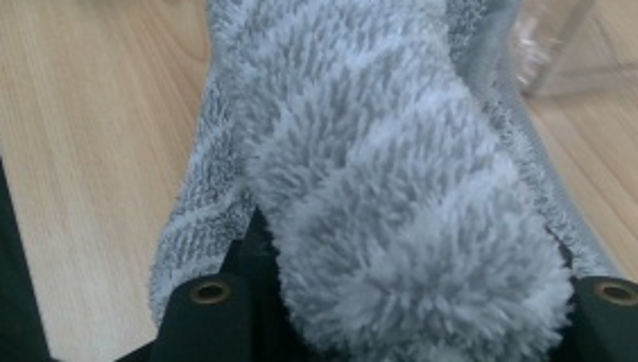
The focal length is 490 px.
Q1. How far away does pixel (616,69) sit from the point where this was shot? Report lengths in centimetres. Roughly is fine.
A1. I'd estimate 21 centimetres.

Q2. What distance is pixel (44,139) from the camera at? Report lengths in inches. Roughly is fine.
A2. About 9 inches.

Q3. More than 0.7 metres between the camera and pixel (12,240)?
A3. no

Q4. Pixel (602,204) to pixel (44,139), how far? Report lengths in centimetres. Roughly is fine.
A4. They're about 24 centimetres apart.

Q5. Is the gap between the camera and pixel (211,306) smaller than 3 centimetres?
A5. no

